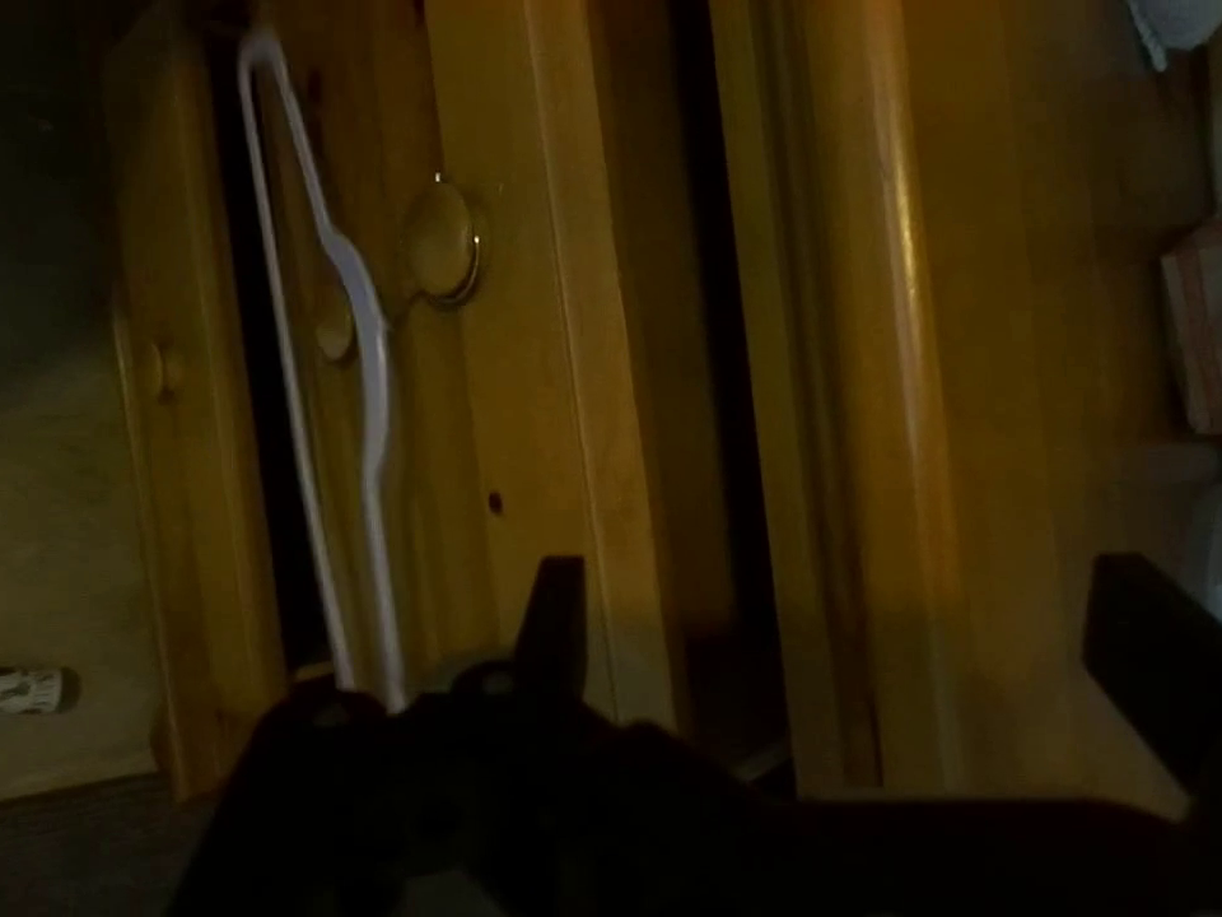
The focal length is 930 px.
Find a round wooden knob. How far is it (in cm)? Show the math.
Location: (441, 227)
Edges: (441, 176), (441, 305)
Span in the image = 305 - 176 = 129 px
True span ≈ 5.1 cm
Depth = focal length * true span / span in the image = 930 * 5.1 / 129 = 36.8 cm
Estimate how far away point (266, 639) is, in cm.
68.9
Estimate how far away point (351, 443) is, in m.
0.598
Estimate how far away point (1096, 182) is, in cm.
42.0
